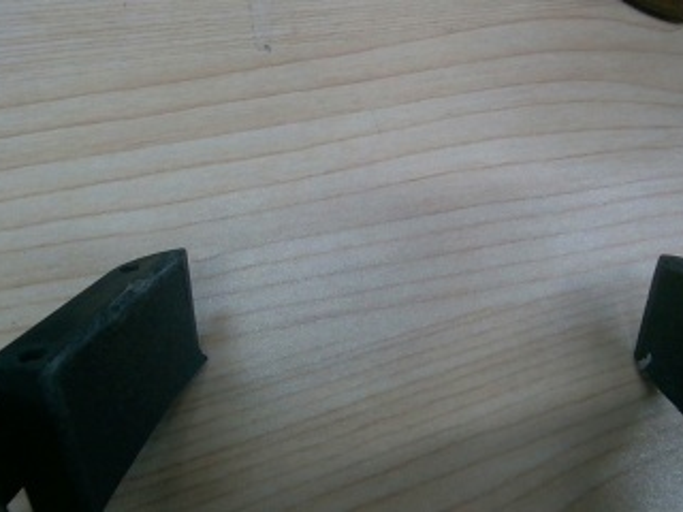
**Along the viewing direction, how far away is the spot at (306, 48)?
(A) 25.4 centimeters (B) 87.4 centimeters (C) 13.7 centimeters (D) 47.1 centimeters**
C

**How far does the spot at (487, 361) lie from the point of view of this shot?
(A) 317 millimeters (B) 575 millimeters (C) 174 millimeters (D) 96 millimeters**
D

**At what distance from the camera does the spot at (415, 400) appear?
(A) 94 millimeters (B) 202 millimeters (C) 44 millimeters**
A

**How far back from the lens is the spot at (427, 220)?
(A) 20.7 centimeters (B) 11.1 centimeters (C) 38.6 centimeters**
B

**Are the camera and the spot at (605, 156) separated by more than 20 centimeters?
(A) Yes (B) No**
B

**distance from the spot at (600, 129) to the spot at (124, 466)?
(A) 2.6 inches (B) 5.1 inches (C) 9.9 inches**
B

